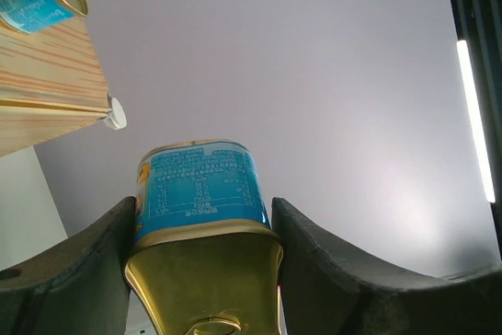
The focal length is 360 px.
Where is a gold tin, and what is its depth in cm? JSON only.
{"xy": [202, 278], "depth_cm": 12.7}
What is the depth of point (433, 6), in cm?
73.9
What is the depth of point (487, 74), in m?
2.222
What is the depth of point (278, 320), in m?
0.150
